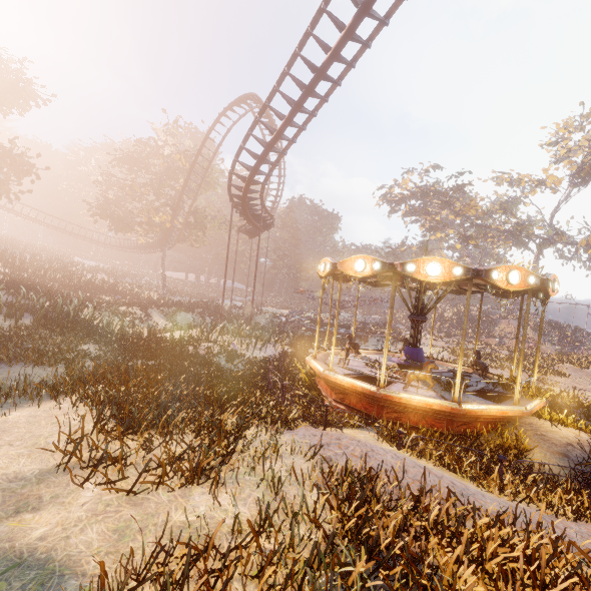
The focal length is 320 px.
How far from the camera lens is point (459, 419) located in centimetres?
860

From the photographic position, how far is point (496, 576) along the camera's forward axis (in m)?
2.96

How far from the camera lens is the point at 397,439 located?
7.45 meters

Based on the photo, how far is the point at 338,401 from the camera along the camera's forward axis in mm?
10422

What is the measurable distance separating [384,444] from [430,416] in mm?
2102

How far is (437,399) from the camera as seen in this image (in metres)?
8.88

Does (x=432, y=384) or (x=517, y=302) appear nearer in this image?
(x=432, y=384)

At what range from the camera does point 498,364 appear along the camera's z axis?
2298cm

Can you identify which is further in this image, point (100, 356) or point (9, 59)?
point (9, 59)

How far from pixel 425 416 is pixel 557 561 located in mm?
5318

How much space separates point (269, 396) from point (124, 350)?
6.27 meters

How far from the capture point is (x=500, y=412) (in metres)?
8.52

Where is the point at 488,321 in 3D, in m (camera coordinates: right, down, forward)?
(28.86, 3.92, 48.71)

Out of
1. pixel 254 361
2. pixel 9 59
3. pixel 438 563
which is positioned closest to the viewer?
pixel 438 563

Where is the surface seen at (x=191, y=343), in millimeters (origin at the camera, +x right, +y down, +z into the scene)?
(-4790, 2214, 14615)

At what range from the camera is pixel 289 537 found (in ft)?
10.6

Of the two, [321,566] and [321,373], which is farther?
[321,373]

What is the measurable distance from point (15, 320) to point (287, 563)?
14055 millimetres

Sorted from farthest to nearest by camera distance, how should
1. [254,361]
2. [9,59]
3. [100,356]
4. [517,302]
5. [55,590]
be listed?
[517,302] → [9,59] → [254,361] → [100,356] → [55,590]

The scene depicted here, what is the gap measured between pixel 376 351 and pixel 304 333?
41.6ft

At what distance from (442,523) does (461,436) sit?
5.57 meters

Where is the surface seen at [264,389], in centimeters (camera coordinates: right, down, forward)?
(-127, 385, 1303)

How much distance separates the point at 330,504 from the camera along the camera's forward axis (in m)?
3.92
